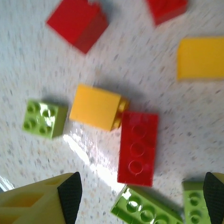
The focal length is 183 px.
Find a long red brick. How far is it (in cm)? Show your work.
Position in the image: (138, 147)
Opposite edges: (134, 184), (140, 112)
Size in pixels = sqrt((140 - 134)^2 + (184 - 112)^2) = 72 px
True size: about 6.4 cm
Distance from the camera = focal length * true size / size in pixels = 183 * 6.4 / 72 = 16.3 cm
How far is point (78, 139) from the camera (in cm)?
18.8
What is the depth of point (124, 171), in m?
0.16
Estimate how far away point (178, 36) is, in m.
0.17
